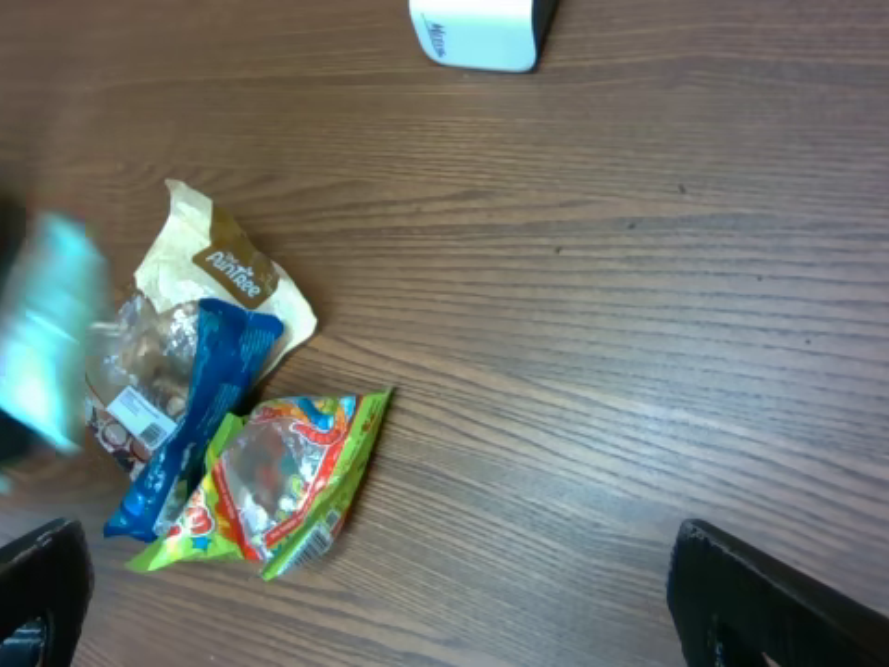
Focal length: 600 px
Query: Is the blue packet at (239, 332) positioned to the left or right of the gripper in this frame?
Result: left
Query: Find the left/right offset of the white barcode scanner at (478, 34) relative to the tips of the gripper. (Unit: metres) Leave out the unit. Use signs: + is right.
Result: +0.067
Query: wrist view, fingers at the white barcode scanner at (478, 34), up or down?
Result: up
Query: What is the depth gap between the gripper fingertips and the blue packet at (239, 332), along the approach direction only? (Unit: metres) Leave out the unit.
Result: 0.335
